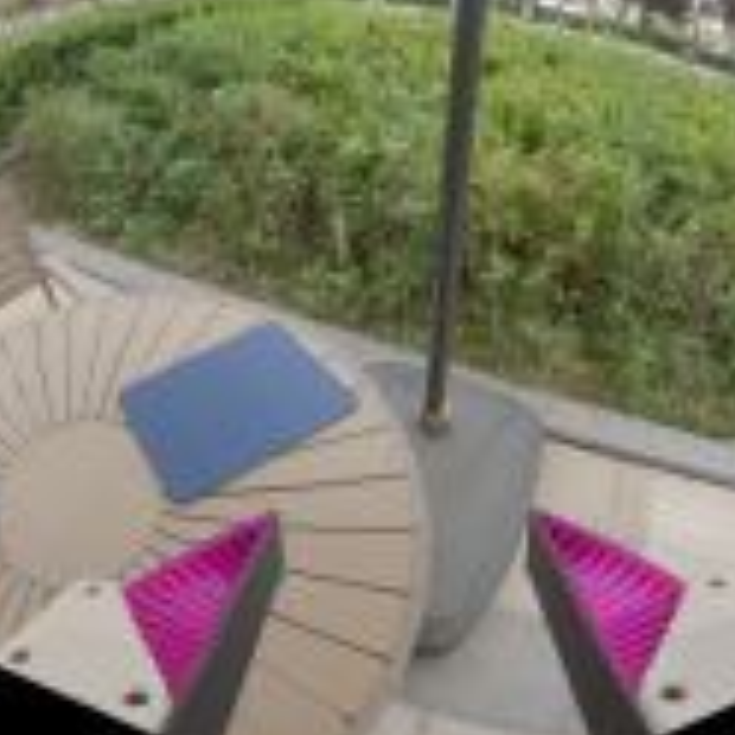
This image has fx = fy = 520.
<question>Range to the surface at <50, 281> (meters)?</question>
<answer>1.09</answer>
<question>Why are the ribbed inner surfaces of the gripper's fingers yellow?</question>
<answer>They are magenta, not yellow.</answer>
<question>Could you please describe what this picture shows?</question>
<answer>An open two-fingered gripper is held over an outdoor area with a round slatted table bearing a flat blue rectangular mat, beside a dark pole on a grey base and a bank of green shrubs.</answer>
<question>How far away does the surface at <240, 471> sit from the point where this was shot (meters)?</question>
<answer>0.54</answer>
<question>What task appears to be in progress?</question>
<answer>Possibly handling the flat blue mat.</answer>
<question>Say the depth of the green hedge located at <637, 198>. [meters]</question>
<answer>1.40</answer>
